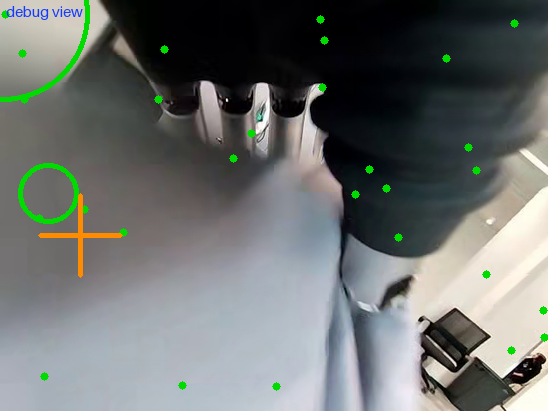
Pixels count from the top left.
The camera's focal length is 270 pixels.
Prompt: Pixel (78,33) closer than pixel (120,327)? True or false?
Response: false

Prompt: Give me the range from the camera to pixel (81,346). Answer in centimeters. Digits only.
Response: 7.7

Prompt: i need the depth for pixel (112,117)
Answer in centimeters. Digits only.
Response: 13.9

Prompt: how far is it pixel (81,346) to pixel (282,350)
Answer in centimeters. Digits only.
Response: 5.9

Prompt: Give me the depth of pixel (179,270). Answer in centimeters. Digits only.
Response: 8.9

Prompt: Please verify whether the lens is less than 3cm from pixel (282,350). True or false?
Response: false

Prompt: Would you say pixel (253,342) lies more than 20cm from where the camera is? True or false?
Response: false

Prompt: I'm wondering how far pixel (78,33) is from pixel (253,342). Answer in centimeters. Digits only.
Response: 21.7

